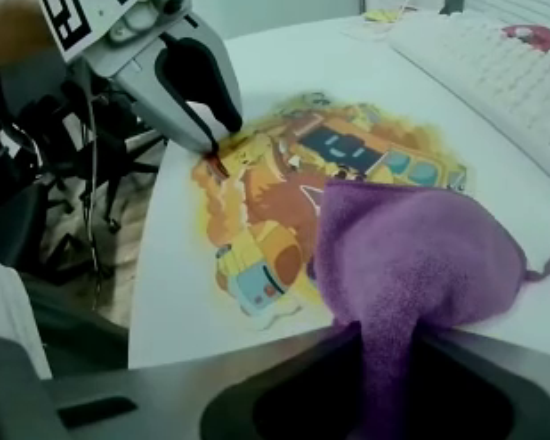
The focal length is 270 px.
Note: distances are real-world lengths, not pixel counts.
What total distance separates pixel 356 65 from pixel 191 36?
7.95 inches

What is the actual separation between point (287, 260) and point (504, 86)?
248 millimetres

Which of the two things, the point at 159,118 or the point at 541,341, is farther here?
the point at 159,118

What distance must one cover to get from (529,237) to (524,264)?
0.03 metres

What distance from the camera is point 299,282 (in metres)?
0.16

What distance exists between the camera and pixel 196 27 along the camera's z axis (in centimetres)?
22.2

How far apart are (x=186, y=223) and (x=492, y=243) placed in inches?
8.03

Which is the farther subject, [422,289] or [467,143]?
[467,143]

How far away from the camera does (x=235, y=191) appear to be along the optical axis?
0.715ft

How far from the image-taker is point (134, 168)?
170.6cm

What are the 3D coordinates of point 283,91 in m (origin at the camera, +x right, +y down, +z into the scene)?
(0.003, -0.147, 0.299)

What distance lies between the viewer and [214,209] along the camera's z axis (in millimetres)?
214

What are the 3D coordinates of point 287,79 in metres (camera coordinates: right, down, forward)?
(0.007, -0.173, 0.318)

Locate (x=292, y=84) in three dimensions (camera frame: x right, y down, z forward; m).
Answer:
(0.013, -0.161, 0.306)

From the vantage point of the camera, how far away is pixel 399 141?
0.20 m

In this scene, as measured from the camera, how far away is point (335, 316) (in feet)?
0.44

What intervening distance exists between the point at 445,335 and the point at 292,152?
0.18 metres

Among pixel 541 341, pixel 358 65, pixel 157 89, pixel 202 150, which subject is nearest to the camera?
pixel 541 341

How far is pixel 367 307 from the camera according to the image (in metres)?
0.10

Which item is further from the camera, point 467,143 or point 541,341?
point 467,143

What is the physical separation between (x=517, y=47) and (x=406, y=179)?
9.57 inches

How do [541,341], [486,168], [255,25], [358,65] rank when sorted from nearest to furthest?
[541,341] < [486,168] < [358,65] < [255,25]

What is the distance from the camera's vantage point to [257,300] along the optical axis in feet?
0.52
